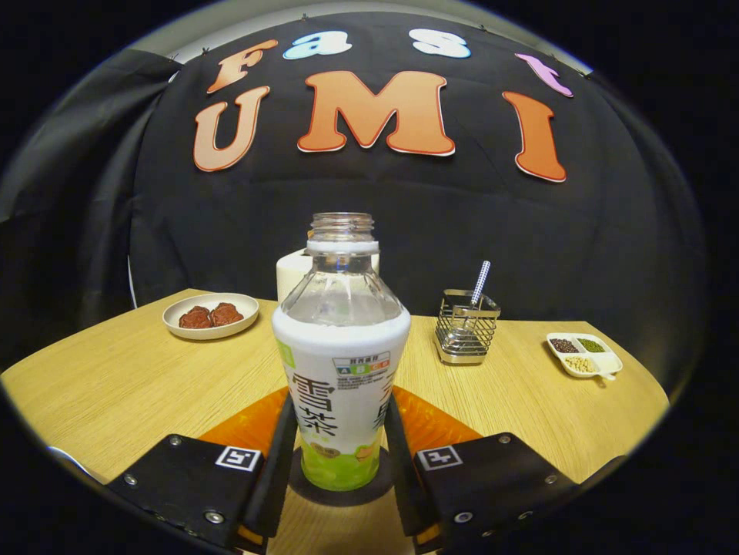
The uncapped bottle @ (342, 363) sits 3 in from the camera.
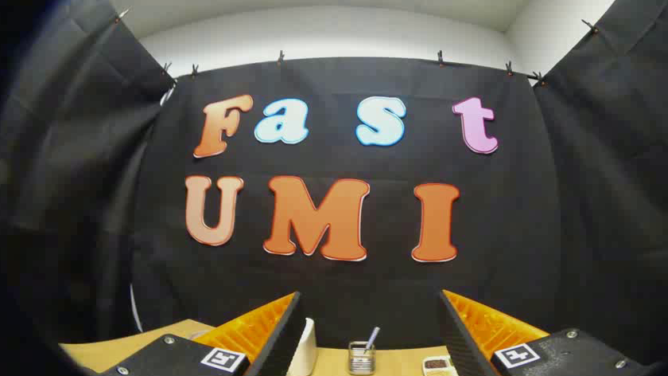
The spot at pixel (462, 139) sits 33 in from the camera.
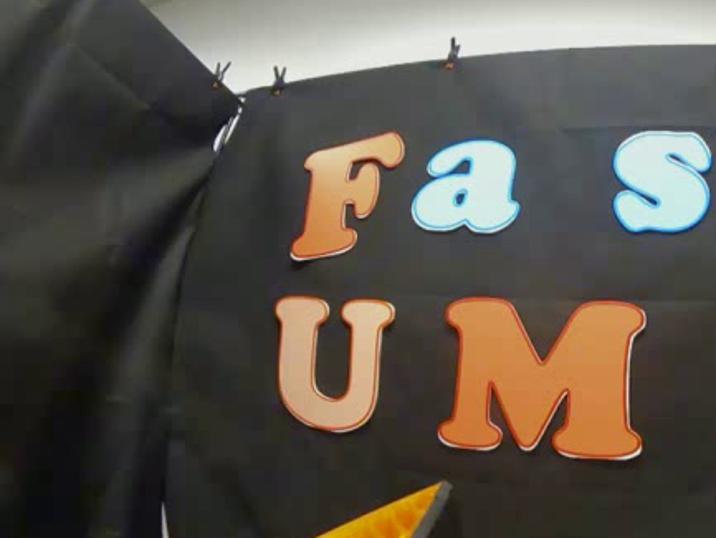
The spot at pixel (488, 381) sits 33 in from the camera.
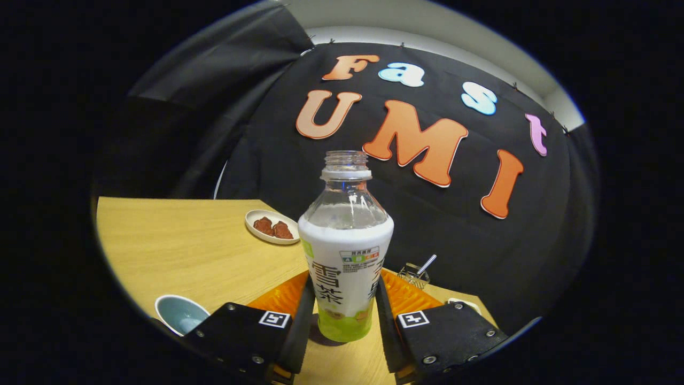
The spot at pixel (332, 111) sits 26 in from the camera.
